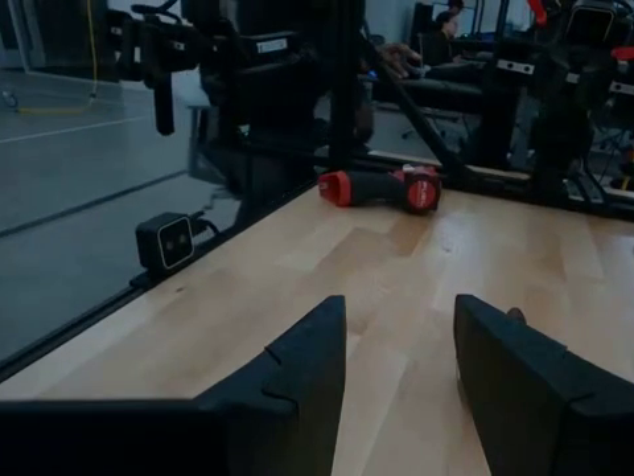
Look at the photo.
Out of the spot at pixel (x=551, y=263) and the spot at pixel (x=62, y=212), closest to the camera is the spot at pixel (x=551, y=263).
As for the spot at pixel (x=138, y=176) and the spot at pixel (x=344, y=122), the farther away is the spot at pixel (x=138, y=176).
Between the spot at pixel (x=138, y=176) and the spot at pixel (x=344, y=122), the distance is 2728 mm.
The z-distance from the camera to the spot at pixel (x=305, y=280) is 437 mm.
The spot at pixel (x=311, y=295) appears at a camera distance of 412 mm.
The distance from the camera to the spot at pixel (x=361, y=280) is 439 mm.
